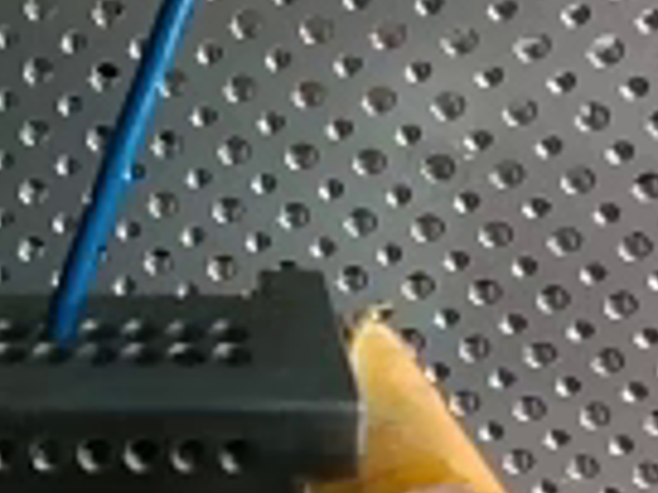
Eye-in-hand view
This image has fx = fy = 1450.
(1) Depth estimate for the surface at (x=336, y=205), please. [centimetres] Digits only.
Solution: 44.6
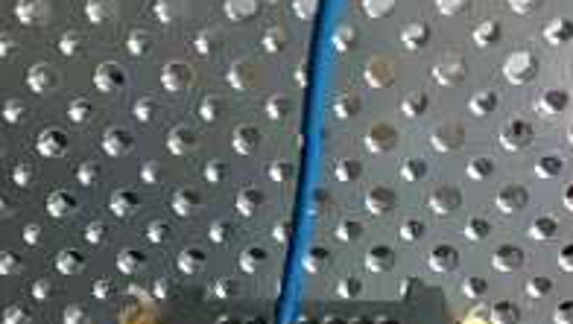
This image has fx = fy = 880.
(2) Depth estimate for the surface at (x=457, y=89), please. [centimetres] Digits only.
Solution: 25.9
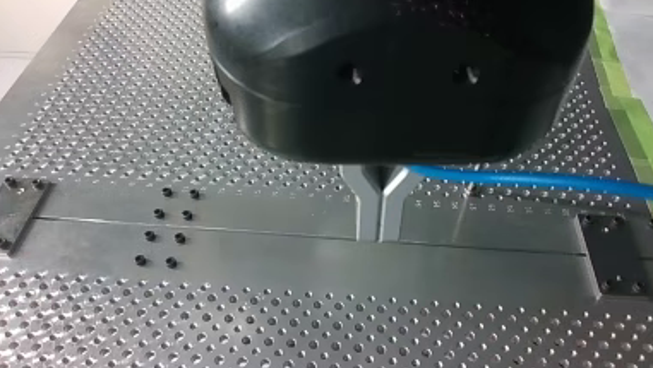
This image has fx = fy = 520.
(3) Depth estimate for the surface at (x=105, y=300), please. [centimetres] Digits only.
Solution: 49.0
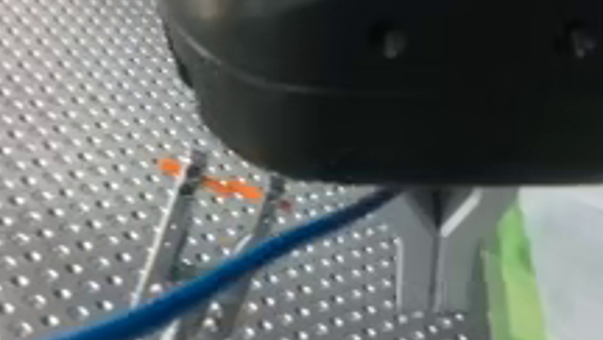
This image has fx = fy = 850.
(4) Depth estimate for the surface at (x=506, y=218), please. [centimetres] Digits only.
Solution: 64.3
